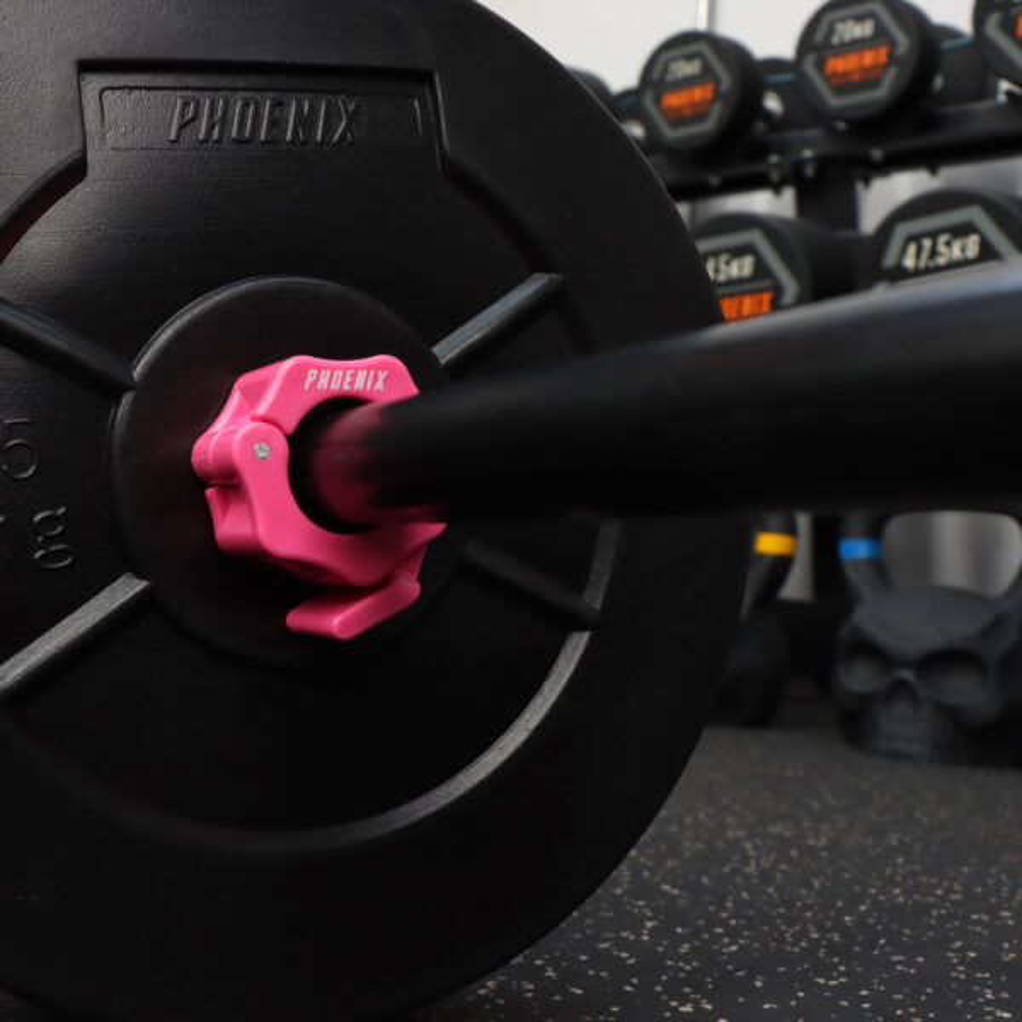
The photo places point [474, 569] at a depth of 4.1 ft.
distance from the black dumbbell located at [774, 263] to point [474, 569] is roughly 3.8 ft
The straight-line distance between point [503, 581] and point [235, 719] is 0.6 ft.
The depth of the black dumbbell located at [774, 263] is 7.5 ft.
Point [235, 719] lies at roughly 3.9 ft from the camera.
